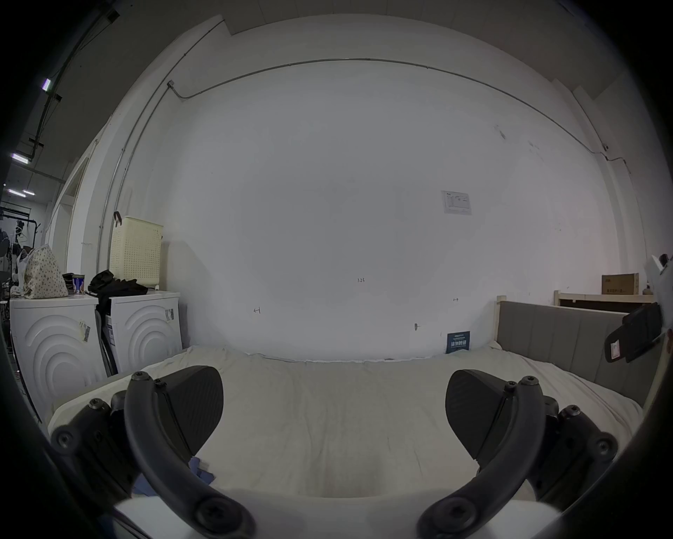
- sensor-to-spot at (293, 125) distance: 1.217 m.
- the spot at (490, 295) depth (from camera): 1.090 m.
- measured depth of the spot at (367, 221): 1.159 m.
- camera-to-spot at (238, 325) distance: 1.171 m.
